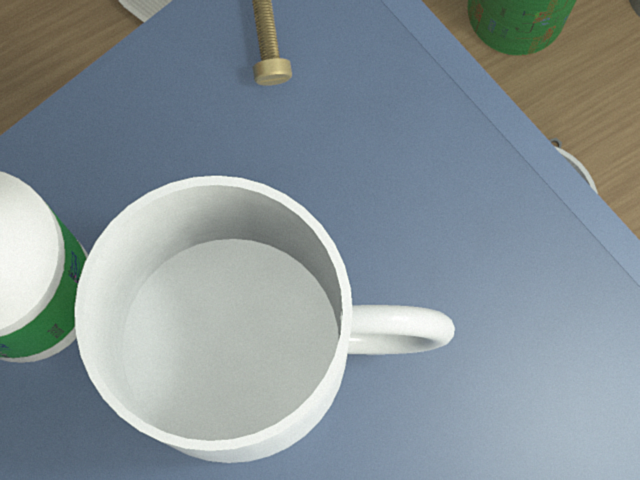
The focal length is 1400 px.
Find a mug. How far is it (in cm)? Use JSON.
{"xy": [228, 319], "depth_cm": 53.9}
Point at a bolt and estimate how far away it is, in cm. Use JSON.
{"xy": [268, 47], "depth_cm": 55.3}
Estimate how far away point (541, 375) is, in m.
0.539
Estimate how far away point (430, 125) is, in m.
0.559
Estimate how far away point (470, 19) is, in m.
1.034
